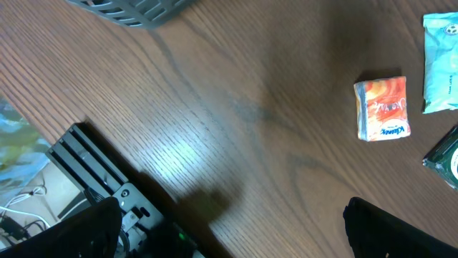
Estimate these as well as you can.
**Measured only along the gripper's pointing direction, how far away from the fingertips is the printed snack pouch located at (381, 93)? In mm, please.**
190 mm from the fingertips.

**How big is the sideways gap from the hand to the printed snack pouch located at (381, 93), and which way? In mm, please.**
Probably 175 mm to the right.

